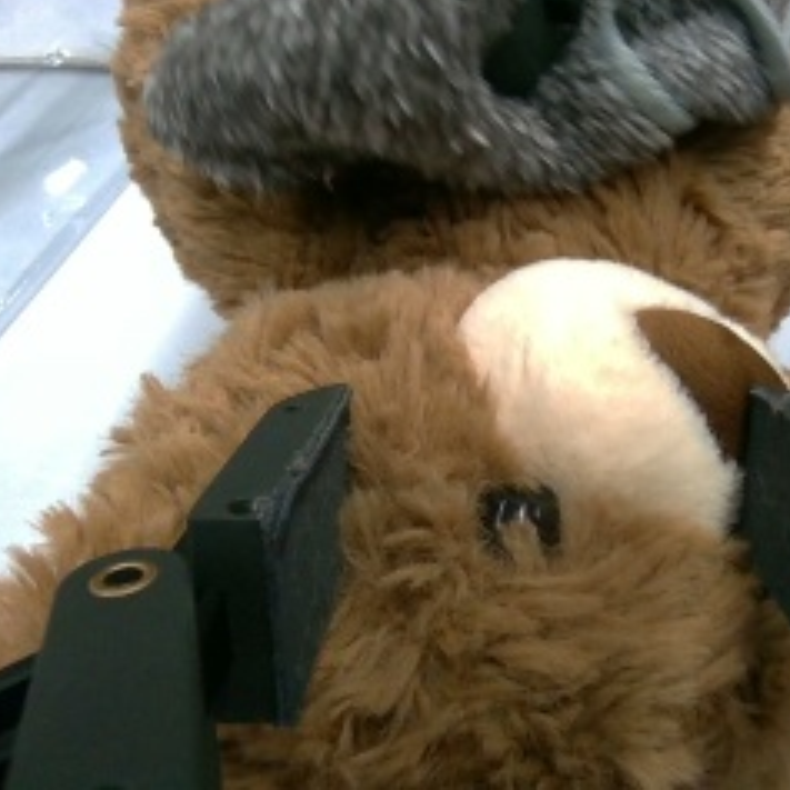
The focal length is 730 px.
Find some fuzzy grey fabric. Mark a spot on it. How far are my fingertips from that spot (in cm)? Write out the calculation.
Where the fingertips would meet: pixel (545, 438), depth ≈ 11.4 cm
Fuzzy grey fabric: pixel (315, 81), depth ≈ 11.1 cm
Ahead = object depth - fingertip depth = 11.1 - 11.4 = -0.3 cm
Right of the fingertips ≈ -3.6 cm
Down from the fingertips ≈ -5.5 cm
Total distance = √(ahead² + right² + down²) = √((-0.3)² + (-3.6)² + (-5.5)²) = 6.6 cm
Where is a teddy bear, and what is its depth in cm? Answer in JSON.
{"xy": [538, 318], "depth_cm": 12.2}
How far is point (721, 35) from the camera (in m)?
0.134
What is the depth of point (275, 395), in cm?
11.0
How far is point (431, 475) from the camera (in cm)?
9.6
